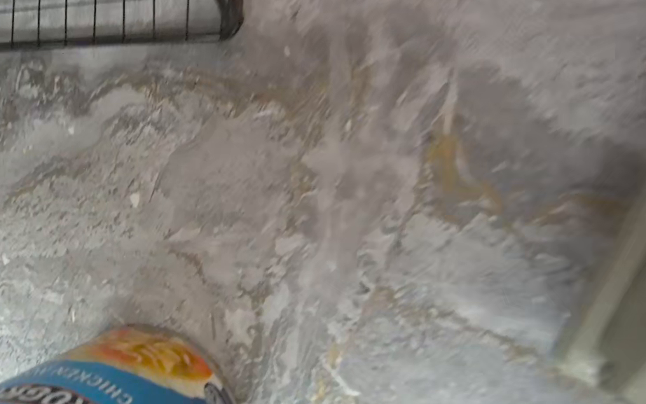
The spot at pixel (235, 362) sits 0.190 m from the camera.
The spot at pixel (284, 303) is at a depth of 0.190 m.
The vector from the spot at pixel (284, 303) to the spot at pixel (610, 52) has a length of 0.130 m.
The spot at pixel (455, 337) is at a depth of 0.186 m.
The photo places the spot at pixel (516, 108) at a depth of 0.187 m.
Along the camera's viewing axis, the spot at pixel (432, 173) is 0.188 m out.
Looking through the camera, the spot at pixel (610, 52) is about 0.185 m away.
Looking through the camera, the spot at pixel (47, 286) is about 0.197 m away.
